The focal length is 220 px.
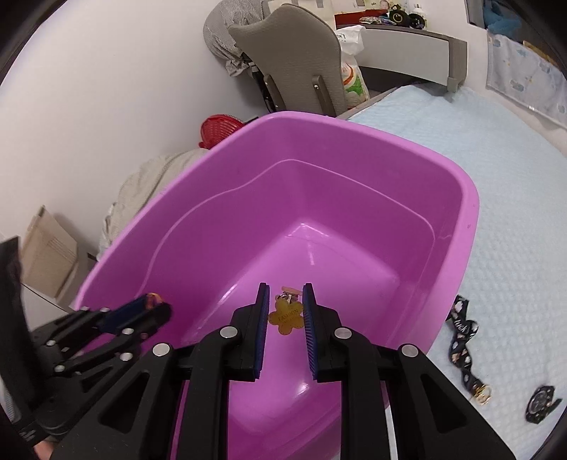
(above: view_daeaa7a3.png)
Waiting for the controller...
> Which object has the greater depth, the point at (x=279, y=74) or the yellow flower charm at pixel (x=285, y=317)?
the point at (x=279, y=74)
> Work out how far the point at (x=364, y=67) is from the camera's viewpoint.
63.6 cm
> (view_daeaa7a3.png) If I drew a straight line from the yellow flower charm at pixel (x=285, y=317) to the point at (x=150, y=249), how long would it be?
18.1 cm
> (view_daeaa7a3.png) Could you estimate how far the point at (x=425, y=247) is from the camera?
18.7 cm
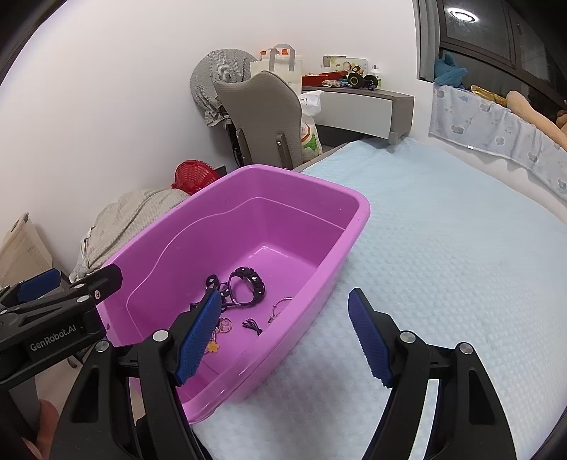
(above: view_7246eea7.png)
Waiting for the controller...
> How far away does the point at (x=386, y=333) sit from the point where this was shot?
7.7 cm
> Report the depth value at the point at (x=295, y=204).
38.2 cm
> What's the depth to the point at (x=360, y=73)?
93.9 cm
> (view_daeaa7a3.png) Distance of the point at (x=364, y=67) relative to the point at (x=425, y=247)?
87.2 cm
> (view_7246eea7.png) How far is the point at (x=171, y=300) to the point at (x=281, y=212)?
26.2 cm
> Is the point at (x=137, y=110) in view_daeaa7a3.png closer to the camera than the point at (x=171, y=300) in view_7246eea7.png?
nope
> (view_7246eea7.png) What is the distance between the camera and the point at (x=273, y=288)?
41.1 cm
